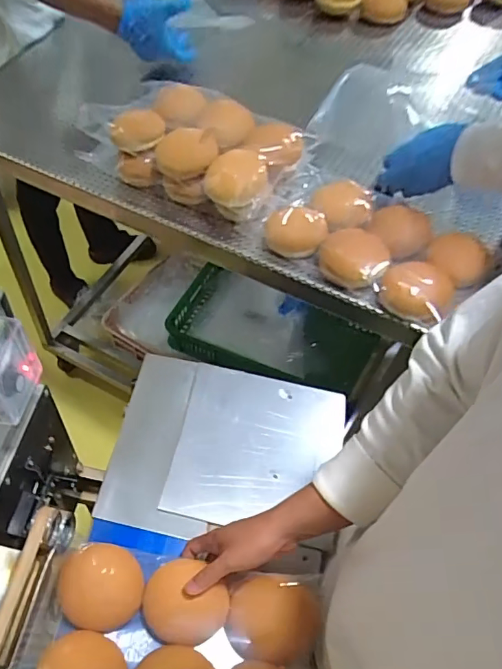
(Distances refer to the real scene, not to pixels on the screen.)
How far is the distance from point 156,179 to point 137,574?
65.6cm

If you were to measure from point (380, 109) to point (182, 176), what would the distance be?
39.1 centimetres

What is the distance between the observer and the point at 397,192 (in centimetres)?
92.9

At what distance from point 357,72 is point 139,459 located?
0.78 m

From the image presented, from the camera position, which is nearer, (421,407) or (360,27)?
(421,407)

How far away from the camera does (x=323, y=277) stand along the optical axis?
805 mm

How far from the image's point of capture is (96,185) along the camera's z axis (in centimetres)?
92.5

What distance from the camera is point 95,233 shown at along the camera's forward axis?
1850 millimetres

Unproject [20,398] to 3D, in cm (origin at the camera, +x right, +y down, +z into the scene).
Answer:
(-23.7, 6.7, 45.7)

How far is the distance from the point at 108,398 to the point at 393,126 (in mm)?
1090

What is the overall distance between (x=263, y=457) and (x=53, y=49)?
0.98 m

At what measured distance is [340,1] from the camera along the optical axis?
1.27 meters

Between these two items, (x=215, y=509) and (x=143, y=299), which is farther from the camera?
(x=143, y=299)

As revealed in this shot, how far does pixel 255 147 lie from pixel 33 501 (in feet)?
2.19

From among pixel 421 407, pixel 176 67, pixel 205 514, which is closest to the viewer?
pixel 421 407

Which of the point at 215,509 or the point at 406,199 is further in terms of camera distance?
the point at 406,199

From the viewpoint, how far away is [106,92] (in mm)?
1277

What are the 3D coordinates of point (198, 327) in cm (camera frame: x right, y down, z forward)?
(-19.0, 0.5, 164.5)

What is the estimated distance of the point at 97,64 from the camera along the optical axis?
120.0 cm

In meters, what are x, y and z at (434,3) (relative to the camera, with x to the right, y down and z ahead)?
(0.356, -0.647, 1.354)

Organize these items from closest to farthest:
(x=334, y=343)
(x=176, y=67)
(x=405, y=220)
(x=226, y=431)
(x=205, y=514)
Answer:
(x=205, y=514)
(x=226, y=431)
(x=405, y=220)
(x=176, y=67)
(x=334, y=343)

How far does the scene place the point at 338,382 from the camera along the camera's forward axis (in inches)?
64.12

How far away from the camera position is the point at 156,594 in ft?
1.50
